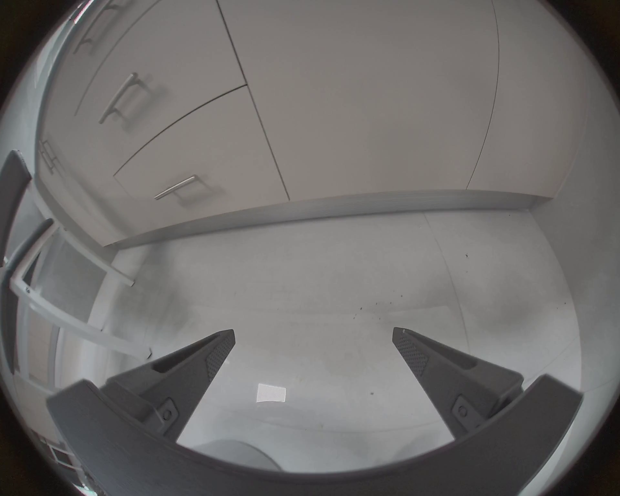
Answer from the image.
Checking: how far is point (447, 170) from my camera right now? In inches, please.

10 inches

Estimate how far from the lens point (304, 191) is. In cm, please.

32 centimetres

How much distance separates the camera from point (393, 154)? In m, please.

0.24 metres

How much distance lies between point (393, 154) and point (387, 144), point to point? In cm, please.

2 centimetres

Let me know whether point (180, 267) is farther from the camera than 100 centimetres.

no

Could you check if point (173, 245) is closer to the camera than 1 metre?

yes

